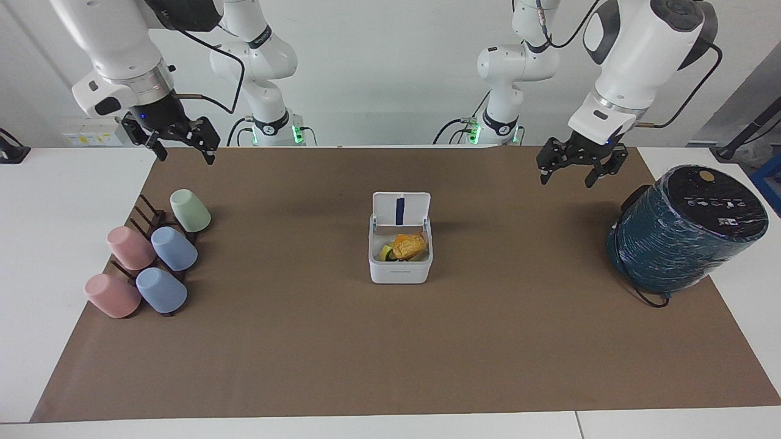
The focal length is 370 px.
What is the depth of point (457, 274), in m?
0.975
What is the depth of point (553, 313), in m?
0.916
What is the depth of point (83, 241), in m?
1.003
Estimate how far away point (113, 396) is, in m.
0.788
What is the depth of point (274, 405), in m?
0.785
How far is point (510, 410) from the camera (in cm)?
78.8
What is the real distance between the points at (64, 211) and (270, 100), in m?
0.661
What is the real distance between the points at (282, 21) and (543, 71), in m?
1.040
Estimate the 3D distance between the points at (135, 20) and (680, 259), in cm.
109.3
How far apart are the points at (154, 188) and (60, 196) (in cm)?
25.8
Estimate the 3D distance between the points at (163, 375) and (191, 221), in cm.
37.6
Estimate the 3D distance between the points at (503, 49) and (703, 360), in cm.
94.8
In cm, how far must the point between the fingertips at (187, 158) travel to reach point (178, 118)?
12.2
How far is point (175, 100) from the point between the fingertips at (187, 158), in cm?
15.0
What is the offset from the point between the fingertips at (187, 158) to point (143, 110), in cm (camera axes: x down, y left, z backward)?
-4.9, -1.3, 14.9
